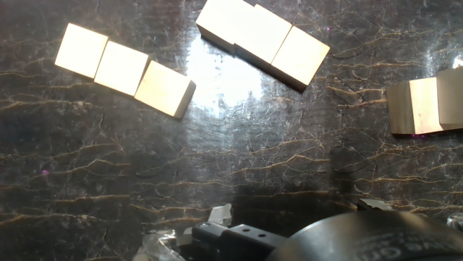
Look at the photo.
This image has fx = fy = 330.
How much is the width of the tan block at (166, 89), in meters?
My estimate is 0.063 meters.

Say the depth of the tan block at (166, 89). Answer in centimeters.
Roughly 37.7 centimeters.

